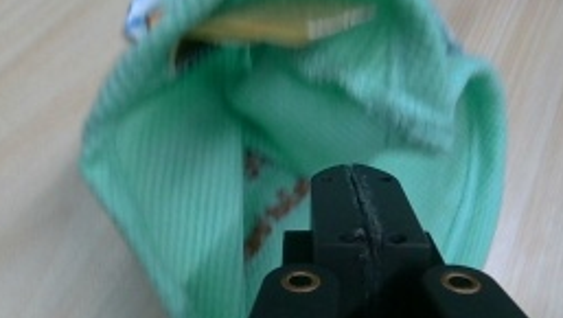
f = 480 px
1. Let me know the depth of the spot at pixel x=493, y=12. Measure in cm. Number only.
21.4
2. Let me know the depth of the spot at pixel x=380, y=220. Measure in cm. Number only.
8.1
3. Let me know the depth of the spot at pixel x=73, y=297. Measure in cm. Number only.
13.7
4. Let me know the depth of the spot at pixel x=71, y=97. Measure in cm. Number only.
16.9
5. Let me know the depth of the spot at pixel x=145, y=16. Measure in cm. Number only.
18.9
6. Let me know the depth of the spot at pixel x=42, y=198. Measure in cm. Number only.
15.0
